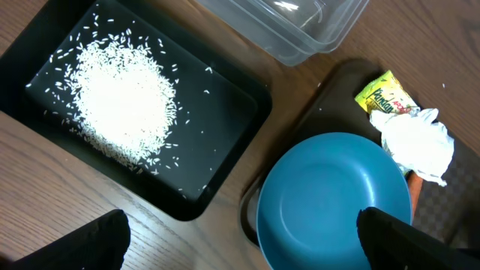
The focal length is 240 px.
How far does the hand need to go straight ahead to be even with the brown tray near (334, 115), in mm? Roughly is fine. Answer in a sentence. Ignoring sideways offset, the brown tray near (334, 115) is ahead of the fingertips along the tool axis by 253 millimeters.
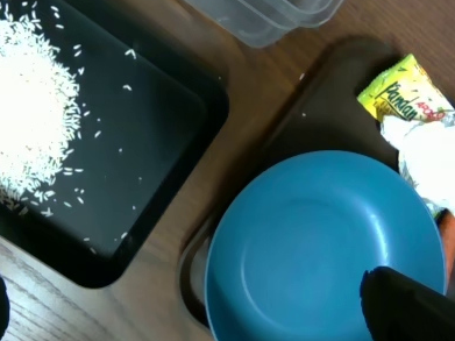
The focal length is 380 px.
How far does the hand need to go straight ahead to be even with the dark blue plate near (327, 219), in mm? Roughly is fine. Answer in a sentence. Ignoring sideways offset, the dark blue plate is ahead of the fingertips along the tool axis by 210 millimeters.
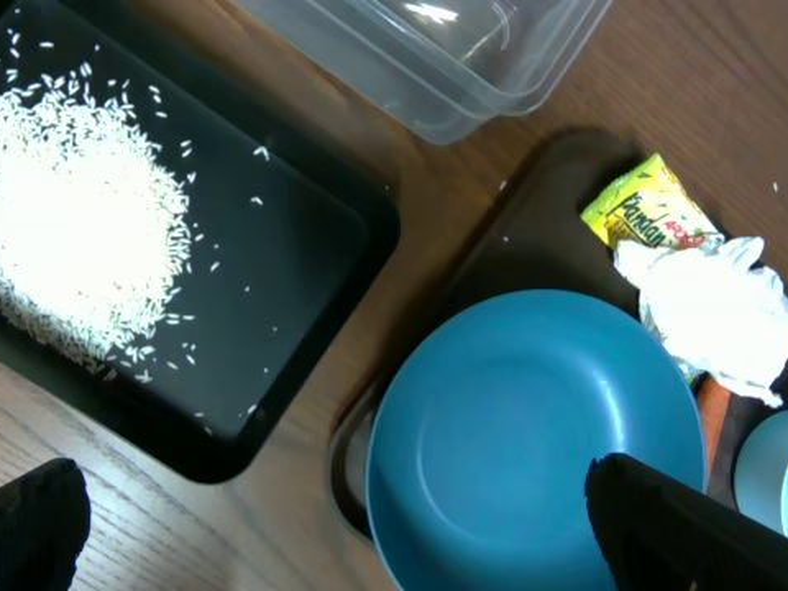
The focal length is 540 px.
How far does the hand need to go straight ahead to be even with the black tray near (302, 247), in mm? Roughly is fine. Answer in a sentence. Ignoring sideways offset, the black tray near (302, 247) is ahead of the fingertips along the tool axis by 235 millimeters.
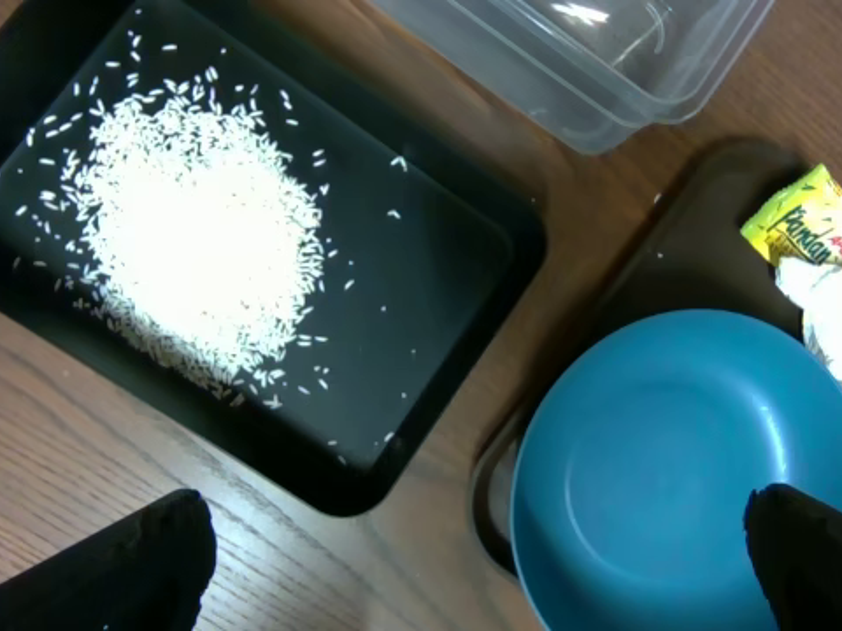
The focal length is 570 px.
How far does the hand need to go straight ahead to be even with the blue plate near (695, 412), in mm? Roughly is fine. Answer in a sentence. Ignoring sideways offset, the blue plate is ahead of the fingertips along the tool axis by 210 millimeters.
